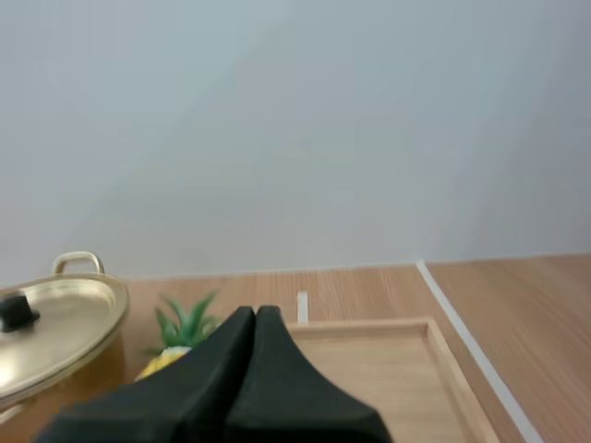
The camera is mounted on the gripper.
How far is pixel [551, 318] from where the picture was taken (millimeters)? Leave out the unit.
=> 373
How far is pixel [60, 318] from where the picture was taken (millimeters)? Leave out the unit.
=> 303
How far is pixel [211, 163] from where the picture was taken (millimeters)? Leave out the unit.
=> 442
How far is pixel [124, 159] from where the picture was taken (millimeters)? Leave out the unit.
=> 440
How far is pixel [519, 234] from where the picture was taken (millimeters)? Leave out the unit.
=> 484
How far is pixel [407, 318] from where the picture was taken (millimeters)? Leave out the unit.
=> 390
